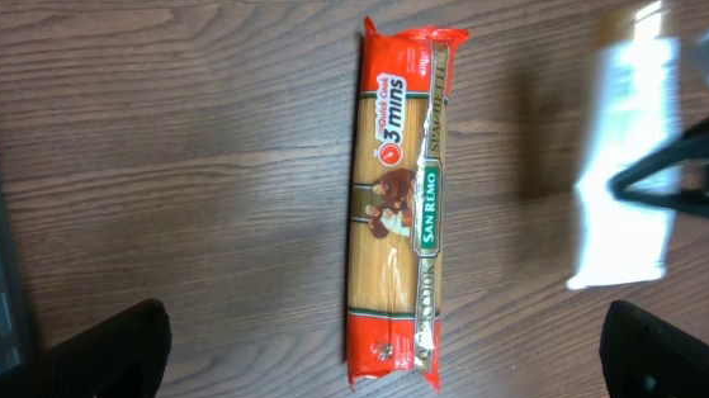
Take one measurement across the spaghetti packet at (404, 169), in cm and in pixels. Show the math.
Real size ≈ 28.5 cm
Endpoints: (388, 373), (416, 30)
Size in pixels = √((416 − 388)² + (373 − 30)²) = 344 px
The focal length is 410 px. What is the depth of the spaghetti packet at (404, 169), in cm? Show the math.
Depth = focal length × real size / size in pixels = 410 × 28.5 / 344 = 34.0 cm
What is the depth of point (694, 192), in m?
0.271
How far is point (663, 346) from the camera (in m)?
0.072
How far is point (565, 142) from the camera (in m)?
0.418
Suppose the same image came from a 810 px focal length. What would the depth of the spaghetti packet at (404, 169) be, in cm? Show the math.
Depth = focal length × real size / size in pixels = 810 × 28.5 / 344 = 67.1 cm
